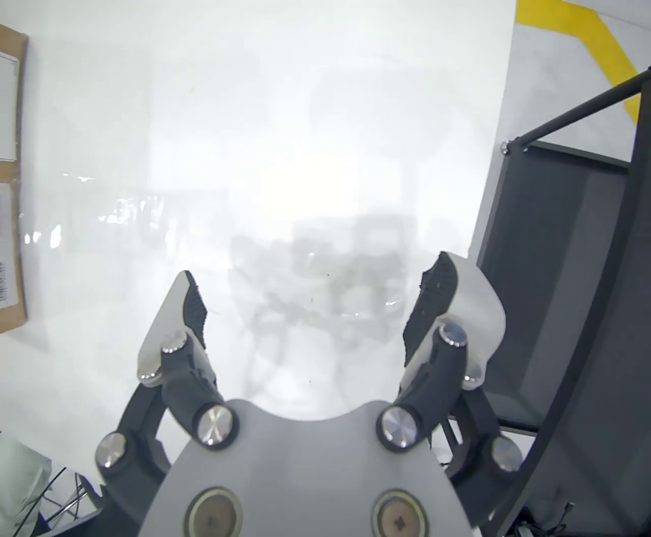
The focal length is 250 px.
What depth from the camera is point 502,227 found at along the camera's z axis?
24.10 inches

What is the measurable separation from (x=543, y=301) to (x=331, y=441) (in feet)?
2.740

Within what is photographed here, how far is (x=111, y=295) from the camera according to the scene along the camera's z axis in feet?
0.573

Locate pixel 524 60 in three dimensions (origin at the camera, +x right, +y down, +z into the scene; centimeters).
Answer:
(56.5, -52.7, 57.4)

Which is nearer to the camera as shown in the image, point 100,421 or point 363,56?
point 363,56

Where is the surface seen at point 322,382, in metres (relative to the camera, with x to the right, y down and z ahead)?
(0.005, 0.083, 0.159)

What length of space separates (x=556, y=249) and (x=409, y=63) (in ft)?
2.479

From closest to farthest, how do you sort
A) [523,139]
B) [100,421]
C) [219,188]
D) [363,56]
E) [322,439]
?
1. [322,439]
2. [363,56]
3. [219,188]
4. [100,421]
5. [523,139]

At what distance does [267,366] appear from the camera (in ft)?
0.539

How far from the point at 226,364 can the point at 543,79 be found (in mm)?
963

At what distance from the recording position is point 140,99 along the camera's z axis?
143 mm

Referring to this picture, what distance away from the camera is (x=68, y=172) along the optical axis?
0.526 feet

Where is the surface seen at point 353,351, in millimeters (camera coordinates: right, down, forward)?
(24, 59, 151)

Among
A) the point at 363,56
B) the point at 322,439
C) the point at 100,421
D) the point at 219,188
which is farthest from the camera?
the point at 100,421

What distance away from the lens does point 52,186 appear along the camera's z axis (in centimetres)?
16.5

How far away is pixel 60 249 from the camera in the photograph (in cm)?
17.4

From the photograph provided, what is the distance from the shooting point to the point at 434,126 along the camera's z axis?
119 mm

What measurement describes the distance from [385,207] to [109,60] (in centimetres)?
19.3

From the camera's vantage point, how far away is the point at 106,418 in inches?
7.99

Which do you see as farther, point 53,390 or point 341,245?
point 53,390

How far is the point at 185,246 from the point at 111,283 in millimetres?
71

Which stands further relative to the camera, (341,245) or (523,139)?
(523,139)
